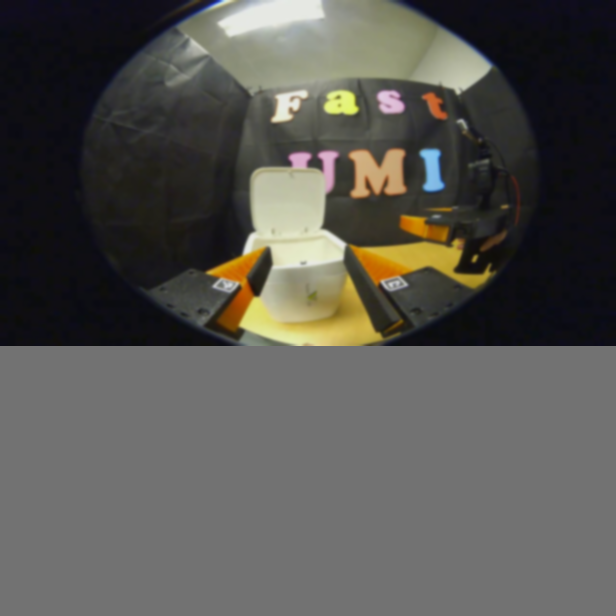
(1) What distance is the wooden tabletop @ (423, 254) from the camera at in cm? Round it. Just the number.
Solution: 47
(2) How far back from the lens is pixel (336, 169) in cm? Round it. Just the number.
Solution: 89
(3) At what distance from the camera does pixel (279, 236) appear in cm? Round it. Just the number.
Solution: 39
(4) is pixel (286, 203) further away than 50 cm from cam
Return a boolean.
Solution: False
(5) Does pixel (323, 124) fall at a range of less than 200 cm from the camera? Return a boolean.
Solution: True
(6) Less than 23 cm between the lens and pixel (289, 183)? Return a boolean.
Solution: False
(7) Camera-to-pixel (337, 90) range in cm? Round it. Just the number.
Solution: 92
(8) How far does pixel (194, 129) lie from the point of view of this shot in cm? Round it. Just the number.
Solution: 56
